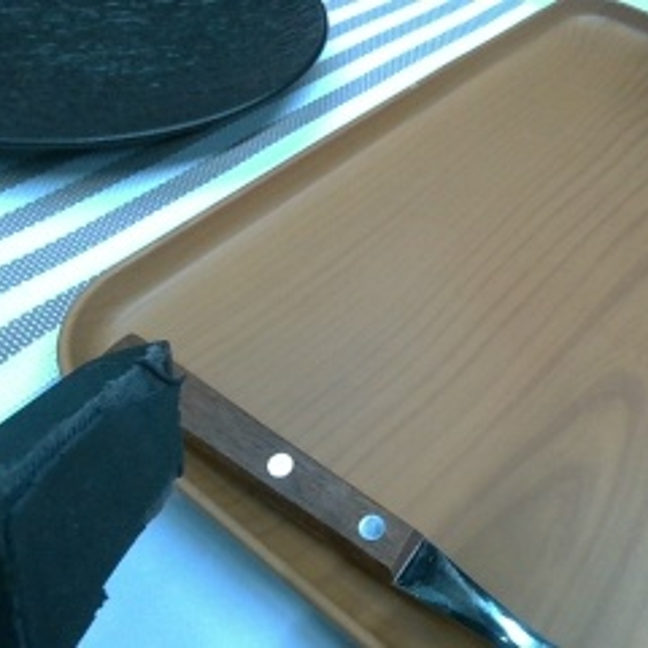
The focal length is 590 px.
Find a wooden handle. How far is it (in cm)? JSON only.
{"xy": [301, 484], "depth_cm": 14.2}
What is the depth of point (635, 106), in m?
0.304
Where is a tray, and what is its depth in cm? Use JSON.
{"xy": [490, 298], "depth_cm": 20.5}
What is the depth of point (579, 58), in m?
0.331
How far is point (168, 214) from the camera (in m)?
0.213
